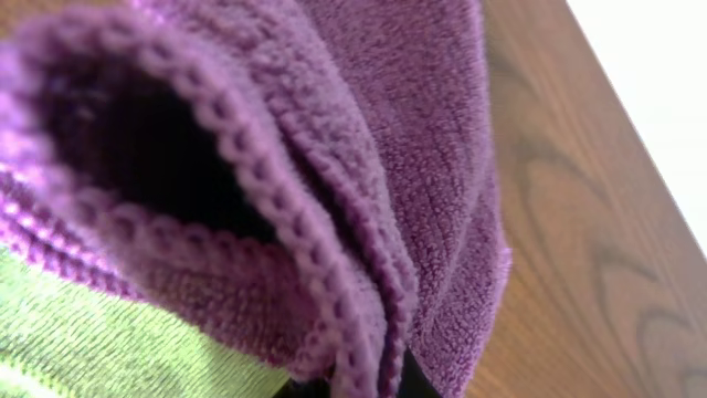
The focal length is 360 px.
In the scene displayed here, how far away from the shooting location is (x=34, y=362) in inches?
4.40

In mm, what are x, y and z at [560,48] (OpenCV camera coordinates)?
(127, -94, 221)

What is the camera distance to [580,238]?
246 millimetres

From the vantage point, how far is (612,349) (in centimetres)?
27.6

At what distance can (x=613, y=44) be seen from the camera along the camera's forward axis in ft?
0.79

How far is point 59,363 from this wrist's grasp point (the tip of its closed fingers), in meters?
0.10

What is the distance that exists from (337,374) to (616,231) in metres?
0.28

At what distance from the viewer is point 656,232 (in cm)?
29.4

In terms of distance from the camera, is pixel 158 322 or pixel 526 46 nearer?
pixel 158 322

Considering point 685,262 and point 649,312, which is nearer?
point 649,312

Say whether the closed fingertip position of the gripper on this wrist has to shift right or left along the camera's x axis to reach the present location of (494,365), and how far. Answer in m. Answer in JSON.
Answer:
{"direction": "right", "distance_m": 0.085}

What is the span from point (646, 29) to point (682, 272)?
8.81 inches

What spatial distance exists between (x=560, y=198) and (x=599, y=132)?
60mm

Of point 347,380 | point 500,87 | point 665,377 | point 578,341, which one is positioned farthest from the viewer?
point 665,377

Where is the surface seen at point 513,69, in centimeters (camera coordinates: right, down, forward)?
(9.0, -7.5, 20.3)

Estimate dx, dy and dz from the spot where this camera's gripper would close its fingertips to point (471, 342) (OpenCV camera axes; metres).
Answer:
(0.056, 0.034, 0.074)

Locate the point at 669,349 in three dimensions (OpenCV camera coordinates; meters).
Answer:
(0.283, 0.135, 0.320)

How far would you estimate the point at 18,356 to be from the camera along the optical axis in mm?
110

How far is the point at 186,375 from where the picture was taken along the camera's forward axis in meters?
0.13

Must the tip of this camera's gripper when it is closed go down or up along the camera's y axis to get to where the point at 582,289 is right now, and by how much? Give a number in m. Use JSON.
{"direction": "down", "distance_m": 0.029}

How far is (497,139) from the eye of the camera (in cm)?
20.2

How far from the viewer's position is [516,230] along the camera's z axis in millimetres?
215

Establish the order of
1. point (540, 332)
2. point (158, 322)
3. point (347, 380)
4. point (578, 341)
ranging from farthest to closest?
point (578, 341) → point (540, 332) → point (158, 322) → point (347, 380)

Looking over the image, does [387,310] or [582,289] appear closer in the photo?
[387,310]

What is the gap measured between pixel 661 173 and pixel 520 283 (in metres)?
0.18

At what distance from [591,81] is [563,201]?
0.08 m

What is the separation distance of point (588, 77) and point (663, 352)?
25.8cm
